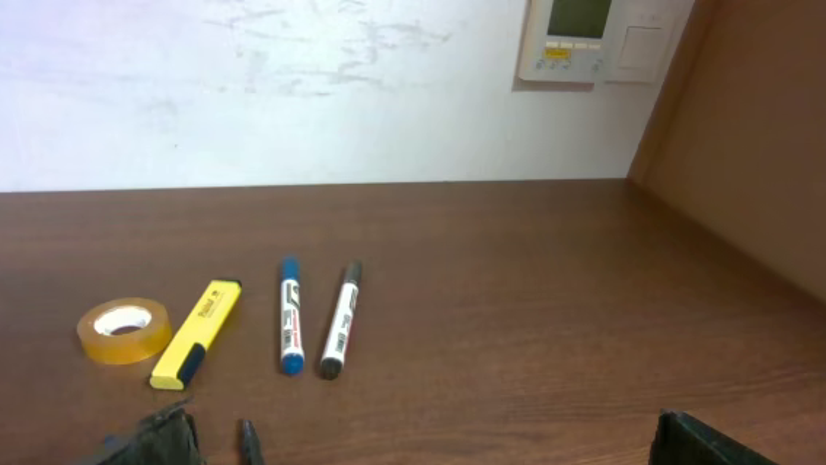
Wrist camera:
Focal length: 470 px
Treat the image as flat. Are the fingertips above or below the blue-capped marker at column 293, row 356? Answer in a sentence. The fingertips appear below the blue-capped marker at column 293, row 356 in the image.
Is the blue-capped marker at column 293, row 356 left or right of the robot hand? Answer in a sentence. Relative to the gripper, the blue-capped marker at column 293, row 356 is on the left.
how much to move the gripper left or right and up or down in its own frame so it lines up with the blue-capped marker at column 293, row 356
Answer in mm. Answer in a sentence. The in-plane displacement from the gripper axis to the blue-capped marker at column 293, row 356 amounts to 95 millimetres left and 127 millimetres down.
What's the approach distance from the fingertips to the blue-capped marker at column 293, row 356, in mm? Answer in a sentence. The blue-capped marker at column 293, row 356 lies ahead of the gripper tips, along the gripper axis, by 200 millimetres.
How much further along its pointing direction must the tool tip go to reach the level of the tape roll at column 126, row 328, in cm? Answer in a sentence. Measured along the approach axis, the fingertips are short of the tape roll at column 126, row 328 by 22.3 centimetres.
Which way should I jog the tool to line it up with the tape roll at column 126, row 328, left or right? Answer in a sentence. To bring the tool in line with the tape roll at column 126, row 328, nudge it left.
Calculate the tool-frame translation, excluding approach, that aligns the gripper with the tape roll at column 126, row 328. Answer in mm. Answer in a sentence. In the tool frame, pointing the fingers straight at the tape roll at column 126, row 328 calls for a shift of 225 millimetres left and 120 millimetres down.
